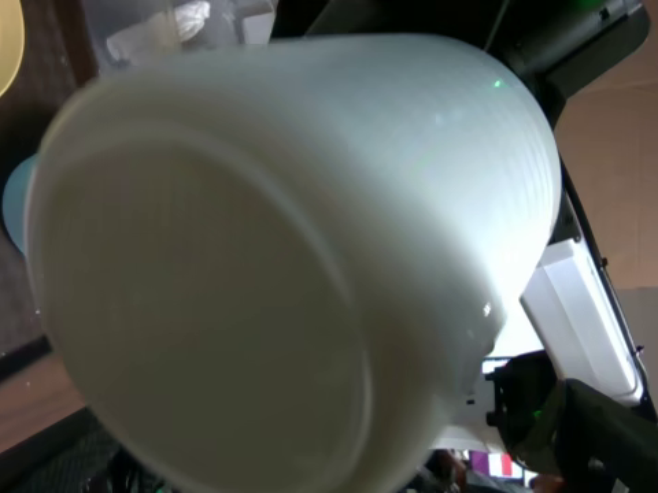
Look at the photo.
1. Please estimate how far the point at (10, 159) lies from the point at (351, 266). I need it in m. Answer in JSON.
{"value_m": 0.402}
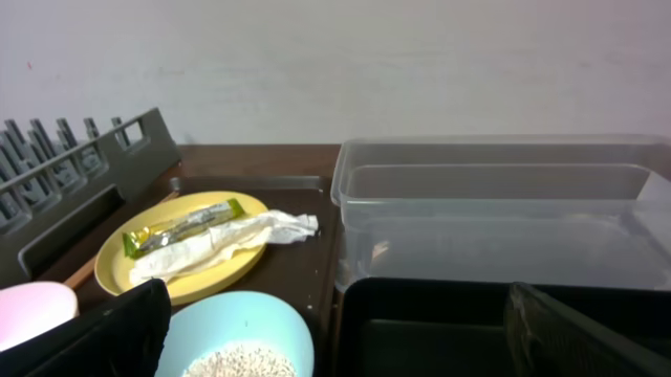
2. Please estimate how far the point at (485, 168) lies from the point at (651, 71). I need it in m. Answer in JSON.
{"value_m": 0.358}
